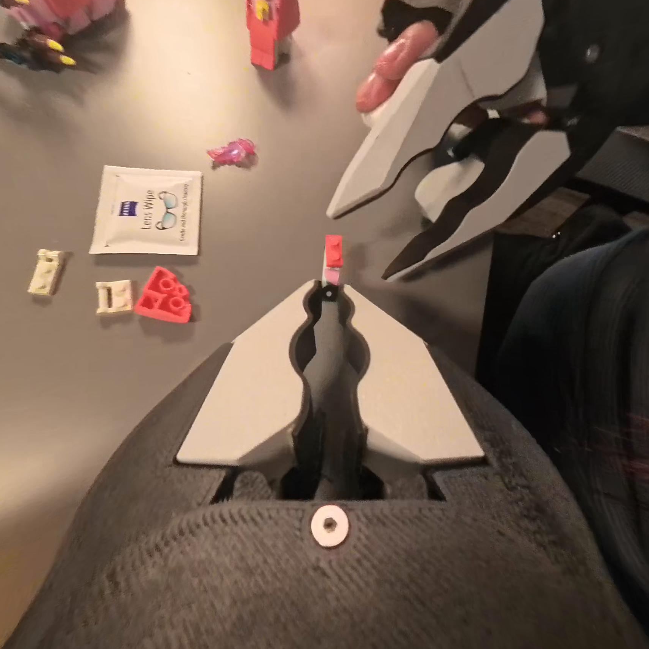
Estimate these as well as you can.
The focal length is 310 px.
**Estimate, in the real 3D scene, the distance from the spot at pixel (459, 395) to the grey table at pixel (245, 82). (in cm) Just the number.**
23.5

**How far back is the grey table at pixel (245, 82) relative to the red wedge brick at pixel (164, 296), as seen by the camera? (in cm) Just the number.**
5.0

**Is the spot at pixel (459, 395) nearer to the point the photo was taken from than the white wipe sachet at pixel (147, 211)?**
yes

